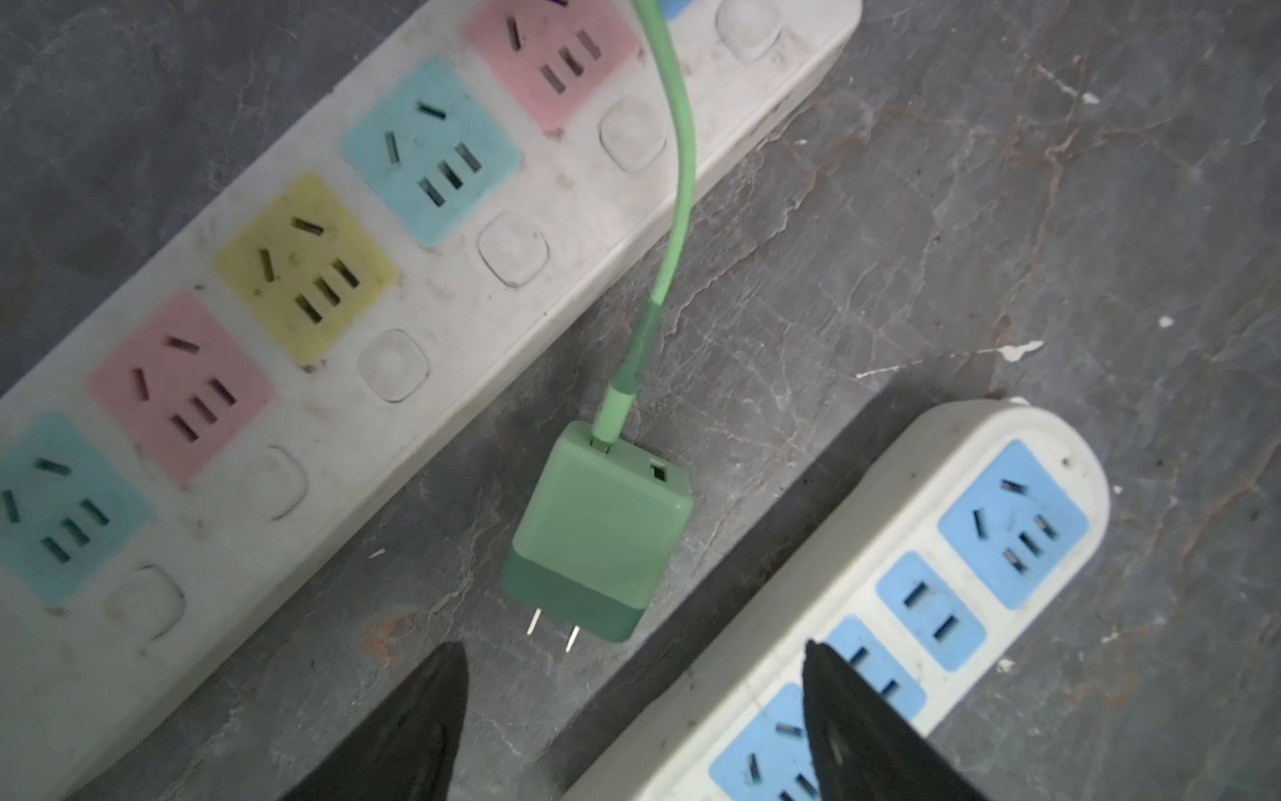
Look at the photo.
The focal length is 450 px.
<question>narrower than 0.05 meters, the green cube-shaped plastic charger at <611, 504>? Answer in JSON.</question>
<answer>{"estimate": true}</answer>
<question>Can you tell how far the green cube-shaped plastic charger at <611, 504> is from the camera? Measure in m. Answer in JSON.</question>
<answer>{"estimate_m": 0.119}</answer>
